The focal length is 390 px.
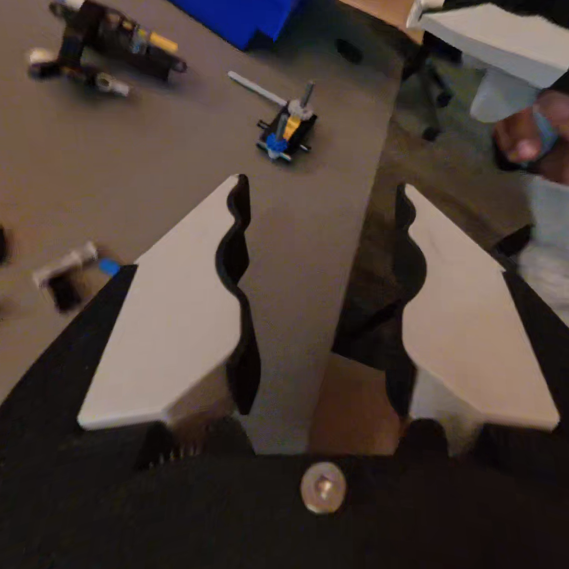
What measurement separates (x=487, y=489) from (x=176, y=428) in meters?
0.046

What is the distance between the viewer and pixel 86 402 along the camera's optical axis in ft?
0.237

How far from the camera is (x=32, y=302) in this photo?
0.173 m

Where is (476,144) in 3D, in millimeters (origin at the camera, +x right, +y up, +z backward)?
(1036, 754, -1897)

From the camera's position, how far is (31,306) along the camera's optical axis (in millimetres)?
172

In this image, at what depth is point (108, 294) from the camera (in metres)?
0.091

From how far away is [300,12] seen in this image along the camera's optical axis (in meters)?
0.349

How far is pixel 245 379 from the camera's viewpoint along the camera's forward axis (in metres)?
0.076

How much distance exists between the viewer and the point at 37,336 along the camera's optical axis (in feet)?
0.557

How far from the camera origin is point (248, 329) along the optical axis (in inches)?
3.16

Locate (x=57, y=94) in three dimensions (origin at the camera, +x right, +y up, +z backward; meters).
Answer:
(-0.118, 0.102, -0.208)

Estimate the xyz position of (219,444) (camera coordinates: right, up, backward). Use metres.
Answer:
(-0.009, -0.022, -0.064)

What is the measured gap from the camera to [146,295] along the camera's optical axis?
90 mm
